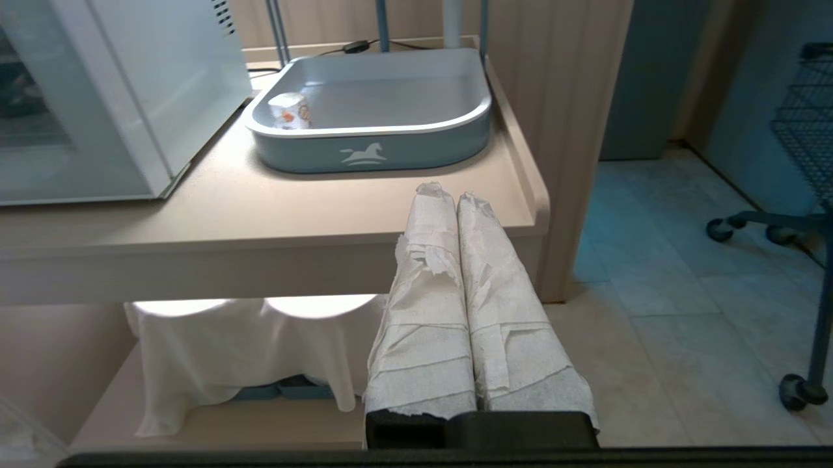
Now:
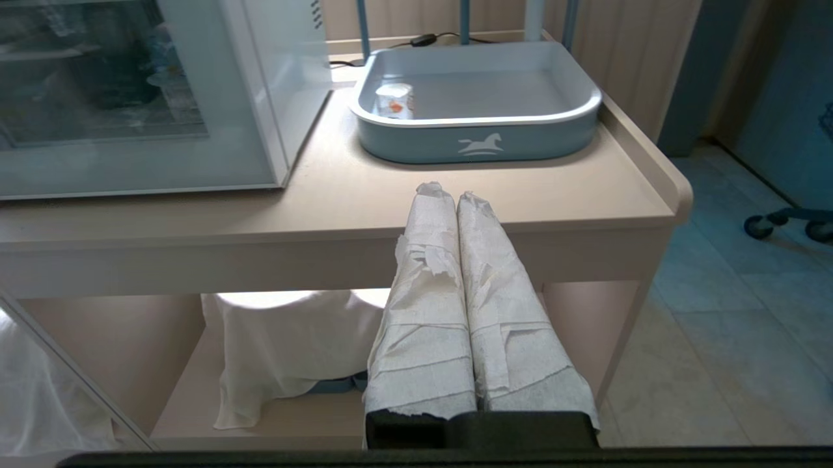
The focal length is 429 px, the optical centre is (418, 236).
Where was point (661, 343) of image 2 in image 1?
[614, 347]
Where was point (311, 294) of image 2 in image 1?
[224, 302]
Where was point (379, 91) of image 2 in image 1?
[271, 101]
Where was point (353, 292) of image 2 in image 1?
[265, 300]
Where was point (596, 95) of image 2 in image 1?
[485, 102]
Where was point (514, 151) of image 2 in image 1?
[399, 160]
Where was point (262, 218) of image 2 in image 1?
[139, 228]
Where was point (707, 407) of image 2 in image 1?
[654, 411]
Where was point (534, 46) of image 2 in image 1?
[452, 53]
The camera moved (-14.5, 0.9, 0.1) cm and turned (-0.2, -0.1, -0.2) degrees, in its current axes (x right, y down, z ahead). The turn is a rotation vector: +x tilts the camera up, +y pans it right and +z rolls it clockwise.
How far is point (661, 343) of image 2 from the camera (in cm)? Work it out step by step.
Match in image 1: (614, 347)
Lens distortion: small
Without the rotation = (614, 347) rotated by (0.2, 0.1, 0.2) degrees = (614, 346)
Parallax in x = 614 − 661 = -47 px
Pixels from centre = 614 − 418 = 196 px
Depth = (focal length × move right − pixels from centre × move ahead) / parallax = (429 × (-14.5) − 196 × 0.1) / (-47) = (-6220.5 − 19.6) / (-47) = -6240.1 / (-47) = 132.8 cm
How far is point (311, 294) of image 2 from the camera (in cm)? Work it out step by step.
Match in image 1: (224, 302)
Lens distortion: small
Without the rotation = (224, 302) rotated by (0.2, 0.1, 0.2) degrees = (225, 300)
Parallax in x = 225 − 311 = -86 px
Pixels from centre = 225 − 418 = -193 px
Depth = (focal length × move right − pixels from centre × move ahead) / parallax = (429 × (-14.5) − (-193) × 0.1) / (-86) = (-6220.5 − (-19.3)) / (-86) = -6201.2 / (-86) = 72.1 cm
